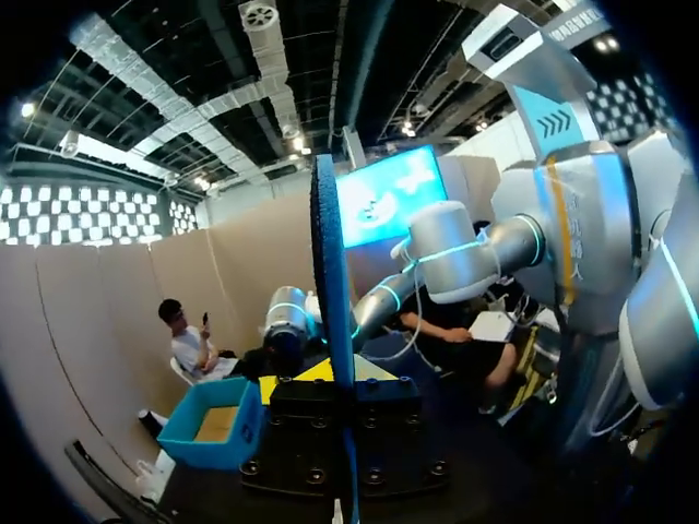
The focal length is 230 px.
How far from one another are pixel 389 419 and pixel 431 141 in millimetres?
8793

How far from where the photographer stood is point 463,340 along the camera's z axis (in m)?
1.101

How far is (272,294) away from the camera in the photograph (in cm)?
245.7

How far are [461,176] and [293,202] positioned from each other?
1.843 meters

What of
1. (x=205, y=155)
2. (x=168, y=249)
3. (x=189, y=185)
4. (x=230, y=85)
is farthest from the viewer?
(x=189, y=185)

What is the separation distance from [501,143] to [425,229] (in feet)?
10.330

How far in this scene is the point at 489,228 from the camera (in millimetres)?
410

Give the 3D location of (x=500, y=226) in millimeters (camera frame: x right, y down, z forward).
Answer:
(320, -85, 401)

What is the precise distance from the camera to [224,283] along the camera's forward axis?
2.509 m

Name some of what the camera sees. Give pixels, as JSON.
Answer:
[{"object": "insole", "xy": [330, 274]}]

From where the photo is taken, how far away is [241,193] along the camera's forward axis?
7116 mm

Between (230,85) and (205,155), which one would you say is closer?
(230,85)

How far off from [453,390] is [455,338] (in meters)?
0.585

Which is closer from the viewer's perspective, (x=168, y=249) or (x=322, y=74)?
(x=168, y=249)

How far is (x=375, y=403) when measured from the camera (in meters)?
0.076

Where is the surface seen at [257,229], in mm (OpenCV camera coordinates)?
(-1003, -414, 2403)

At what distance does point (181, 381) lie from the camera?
1.736 m

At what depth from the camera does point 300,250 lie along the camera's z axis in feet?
7.801
